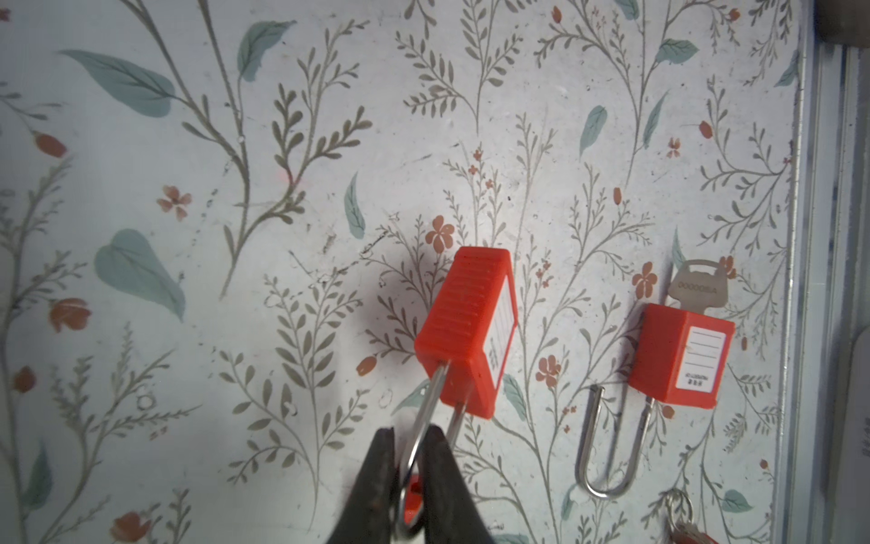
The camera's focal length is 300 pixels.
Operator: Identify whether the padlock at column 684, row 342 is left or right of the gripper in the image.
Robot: Right, as far as I can tell.
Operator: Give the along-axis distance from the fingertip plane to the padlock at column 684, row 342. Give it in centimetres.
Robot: 6 cm or so.
